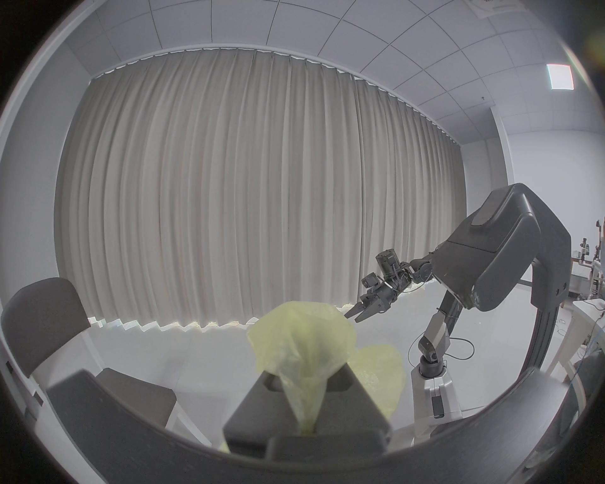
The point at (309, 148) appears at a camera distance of 1.37 m.
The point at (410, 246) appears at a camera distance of 1.91 m.
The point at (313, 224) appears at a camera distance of 1.49 m.
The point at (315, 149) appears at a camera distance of 1.40 m.
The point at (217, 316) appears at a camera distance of 1.28 m.
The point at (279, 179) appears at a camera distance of 1.34 m.
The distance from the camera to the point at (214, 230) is 1.21 m.
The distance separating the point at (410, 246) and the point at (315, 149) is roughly 1.66 m.
